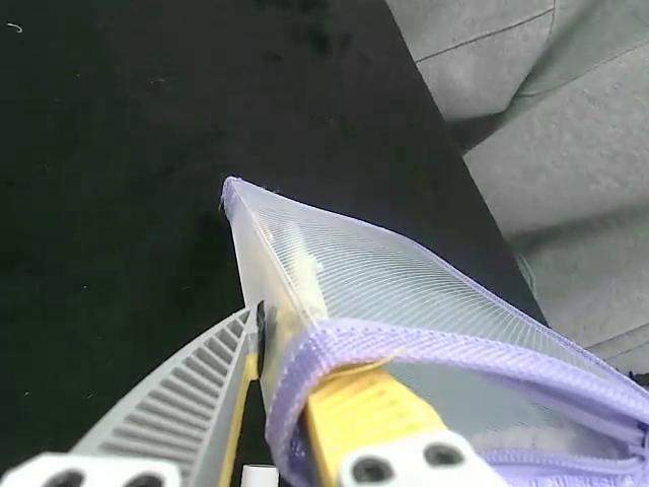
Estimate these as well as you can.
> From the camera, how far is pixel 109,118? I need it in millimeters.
Approximately 288 millimeters.
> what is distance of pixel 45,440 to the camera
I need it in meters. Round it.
Estimated at 0.22 meters.
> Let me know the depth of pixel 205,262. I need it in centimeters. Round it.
Depth: 29 centimeters.
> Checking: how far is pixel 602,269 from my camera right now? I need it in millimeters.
623 millimeters from the camera.
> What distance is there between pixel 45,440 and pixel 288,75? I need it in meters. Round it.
~0.30 meters
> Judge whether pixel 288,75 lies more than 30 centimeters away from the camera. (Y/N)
Y
